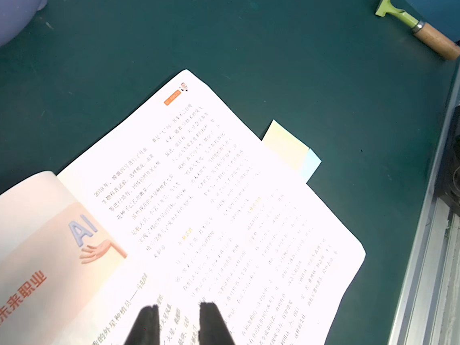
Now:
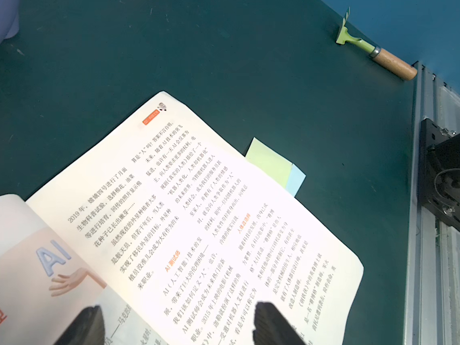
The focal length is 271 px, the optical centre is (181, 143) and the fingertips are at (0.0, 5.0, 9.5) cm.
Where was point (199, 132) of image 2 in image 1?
[218, 114]
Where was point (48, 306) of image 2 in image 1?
[79, 271]
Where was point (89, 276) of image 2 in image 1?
[112, 247]
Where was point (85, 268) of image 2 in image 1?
[109, 240]
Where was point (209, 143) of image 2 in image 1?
[227, 126]
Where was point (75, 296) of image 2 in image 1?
[101, 265]
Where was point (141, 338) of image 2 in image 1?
[155, 302]
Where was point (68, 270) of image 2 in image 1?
[95, 241]
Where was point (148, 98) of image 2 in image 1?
[170, 76]
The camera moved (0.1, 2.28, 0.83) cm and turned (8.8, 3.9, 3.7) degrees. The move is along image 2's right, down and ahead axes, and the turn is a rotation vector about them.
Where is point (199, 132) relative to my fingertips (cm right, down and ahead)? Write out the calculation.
Same point in image 1: (218, 114)
Lens distortion: small, but non-square pixels can throw off triangulation
Depth by eye ≈ 26.4 cm
Right of the camera = (x - centre x) * depth / focal length = (199 - 181) * 26.4 / 271 = 1.8 cm
Down from the camera = (y - centre y) * depth / focal length = (132 - 143) * 26.4 / 271 = -1.1 cm
From the fingertips = (right, down, depth) - fingertips = (1.8, -1.1, 26.4) - (0.0, 5.0, 9.5) = (1.8, -6.1, 16.9) cm
If I closed now, would that point be between the fingertips? no
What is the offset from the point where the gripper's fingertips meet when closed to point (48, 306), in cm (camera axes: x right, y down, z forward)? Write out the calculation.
Same point in image 1: (79, 271)
Lens distortion: small
Corrected for the turn = (79, 271) rotated by (-8.8, -3.9, -3.7) degrees = (57, 339)
Disparity in y = 339 - 306 = 33 px
Pixels from centre = 339 - 143 = 196 px
Depth = (focal length * move down - pixels from centre * move ahead) / disparity = (271 * 2.28 - 196 * 0.83) / 33 = (617.88 - 162.68) / 33 = 455.2 / 33 = 13.8 cm
Right of the camera ≈ -6.8 cm
Down from the camera ≈ 7.7 cm
From the fingertips = (right, down, depth) - fingertips = (-6.8, 7.7, 13.8) - (0.0, 5.0, 9.5) = (-6.8, 2.7, 4.3) cm
If I closed now, would that point be between the fingertips? no
